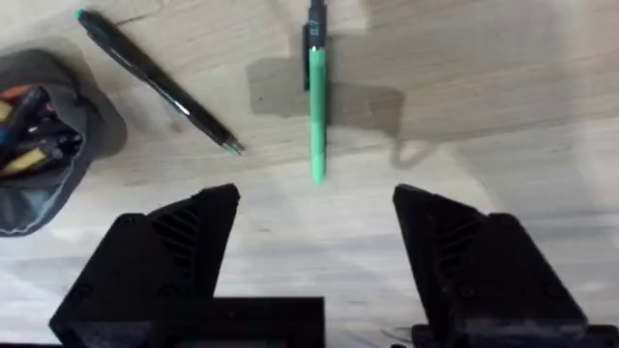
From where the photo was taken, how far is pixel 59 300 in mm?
530

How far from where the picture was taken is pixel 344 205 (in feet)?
1.026

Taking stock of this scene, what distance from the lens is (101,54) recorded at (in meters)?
0.262

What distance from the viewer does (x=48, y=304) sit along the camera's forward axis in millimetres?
549

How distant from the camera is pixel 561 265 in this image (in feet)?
1.022

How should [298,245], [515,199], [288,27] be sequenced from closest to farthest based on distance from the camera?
[288,27], [515,199], [298,245]

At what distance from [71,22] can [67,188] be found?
0.391ft

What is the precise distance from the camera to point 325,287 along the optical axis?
15.53 inches

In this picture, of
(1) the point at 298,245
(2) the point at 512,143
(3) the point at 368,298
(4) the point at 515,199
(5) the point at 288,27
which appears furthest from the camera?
(3) the point at 368,298

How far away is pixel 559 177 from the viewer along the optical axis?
0.258 m

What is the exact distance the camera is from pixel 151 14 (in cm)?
23.6

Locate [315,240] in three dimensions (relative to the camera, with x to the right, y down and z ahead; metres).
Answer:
(0.002, 0.070, 0.348)

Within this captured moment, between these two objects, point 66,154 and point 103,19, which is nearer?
point 103,19

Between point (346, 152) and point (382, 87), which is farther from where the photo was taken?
point (346, 152)

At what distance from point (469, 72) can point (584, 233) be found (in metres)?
0.177

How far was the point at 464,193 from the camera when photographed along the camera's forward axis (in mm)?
283

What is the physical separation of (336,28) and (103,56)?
0.175 metres

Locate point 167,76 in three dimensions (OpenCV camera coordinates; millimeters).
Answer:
(-108, -69, 263)

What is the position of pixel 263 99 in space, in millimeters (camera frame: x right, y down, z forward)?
(-37, -51, 261)

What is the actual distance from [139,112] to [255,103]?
0.101 m

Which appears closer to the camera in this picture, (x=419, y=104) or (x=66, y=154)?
(x=419, y=104)

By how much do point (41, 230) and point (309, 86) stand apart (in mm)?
392

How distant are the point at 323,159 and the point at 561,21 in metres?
0.172
